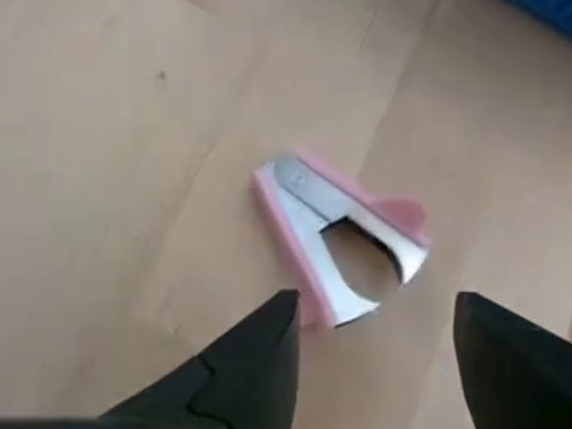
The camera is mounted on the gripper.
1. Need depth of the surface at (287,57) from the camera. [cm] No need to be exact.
18
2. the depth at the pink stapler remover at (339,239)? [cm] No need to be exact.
17
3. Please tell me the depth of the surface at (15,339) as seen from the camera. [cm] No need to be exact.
15
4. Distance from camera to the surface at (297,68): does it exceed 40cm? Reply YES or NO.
NO
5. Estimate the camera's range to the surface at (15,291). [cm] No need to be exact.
15
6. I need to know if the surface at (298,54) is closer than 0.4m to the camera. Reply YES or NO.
YES
